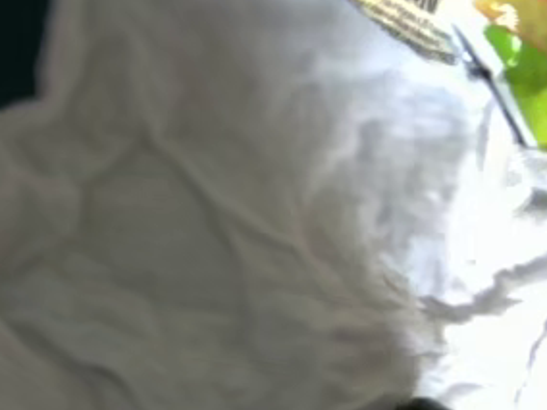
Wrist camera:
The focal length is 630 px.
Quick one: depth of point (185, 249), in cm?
It's about 8.6 cm away.
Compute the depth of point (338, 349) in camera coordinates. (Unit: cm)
Estimated at 9.0 cm.
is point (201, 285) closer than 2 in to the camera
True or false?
false
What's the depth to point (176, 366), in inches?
The depth is 3.4 in.
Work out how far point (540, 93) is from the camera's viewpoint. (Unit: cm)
That's 10.0 cm.
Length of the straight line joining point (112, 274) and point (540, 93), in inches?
2.7 in
